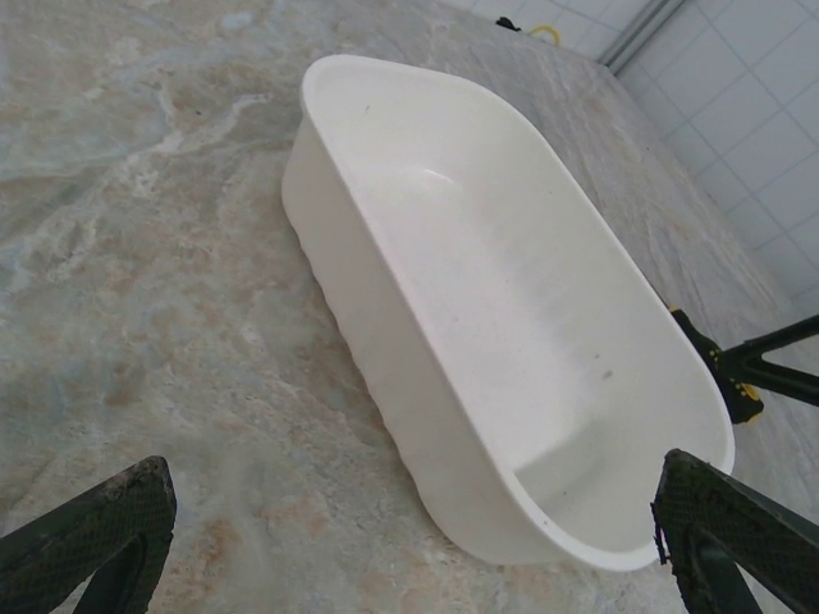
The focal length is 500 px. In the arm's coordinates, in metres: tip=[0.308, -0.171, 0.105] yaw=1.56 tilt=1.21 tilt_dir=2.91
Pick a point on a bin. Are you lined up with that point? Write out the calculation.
Bin: pixel (371, 320)
Spot straight below the gripper: (259, 573)
Gap right in the picture: about 0.018 m
Gap up in the picture: about 0.086 m
Picture right, in the arm's axes = (cos(yaw), sin(yaw)) = (cos(1.56), sin(1.56)) = (0.011, 1.000)
Picture up, in the arm's axes = (-sin(yaw), cos(yaw)) = (-1.000, 0.011)
Move = gap right * picture right + gap up * picture up = 0.018 * (0.011, 1.000) + 0.086 * (-1.000, 0.011) = (-0.086, 0.019) m
Target = tip + move = (0.308, -0.171) + (-0.086, 0.019) = (0.222, -0.152) m
Distance to move = sqrt((-0.086)^2 + 0.019^2) = 0.088 m
Lined up (within 0.02 m)? 0.088 >= 0.02, so no
